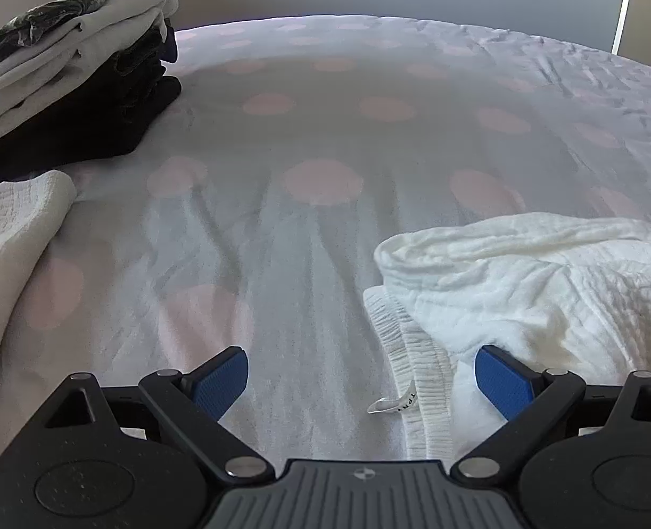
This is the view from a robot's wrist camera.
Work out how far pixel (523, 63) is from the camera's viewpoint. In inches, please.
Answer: 24.9 inches.
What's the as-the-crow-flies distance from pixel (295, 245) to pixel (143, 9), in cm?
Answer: 40.0 centimetres.
